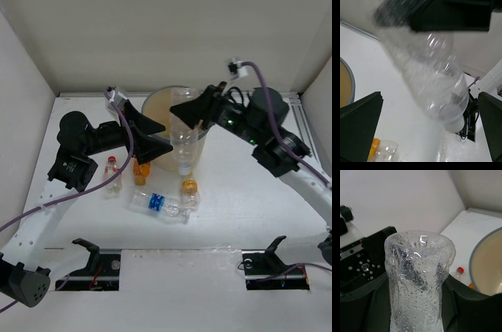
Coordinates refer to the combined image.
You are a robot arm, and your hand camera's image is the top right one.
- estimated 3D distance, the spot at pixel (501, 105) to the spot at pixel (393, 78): 62.6 cm.
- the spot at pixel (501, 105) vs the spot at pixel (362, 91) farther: The spot at pixel (362, 91).
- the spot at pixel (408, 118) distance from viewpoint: 59.7 cm.
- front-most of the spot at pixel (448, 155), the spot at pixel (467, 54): The spot at pixel (448, 155).
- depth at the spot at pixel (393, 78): 70.1 cm.
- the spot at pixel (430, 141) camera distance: 56.5 cm.
